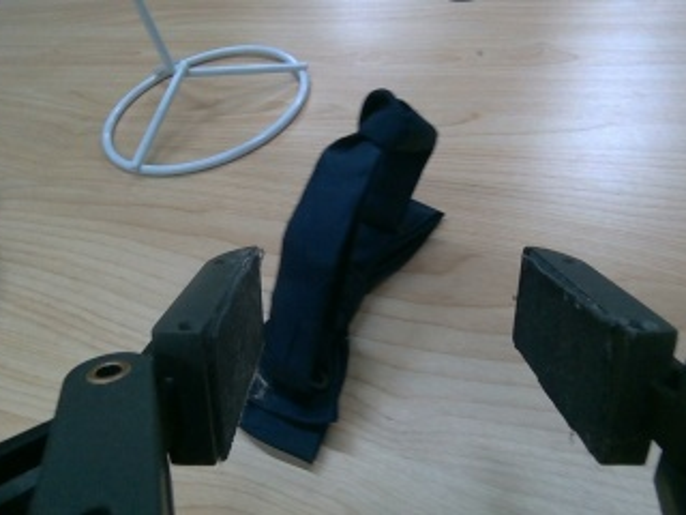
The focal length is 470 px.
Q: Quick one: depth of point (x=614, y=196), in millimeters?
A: about 196 mm
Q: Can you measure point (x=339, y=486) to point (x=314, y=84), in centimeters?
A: about 24 cm
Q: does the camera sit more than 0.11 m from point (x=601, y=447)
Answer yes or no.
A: no
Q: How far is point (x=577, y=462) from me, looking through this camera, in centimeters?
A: about 14 cm
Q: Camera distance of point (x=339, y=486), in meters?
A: about 0.15 m
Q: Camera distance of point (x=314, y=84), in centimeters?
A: about 30 cm
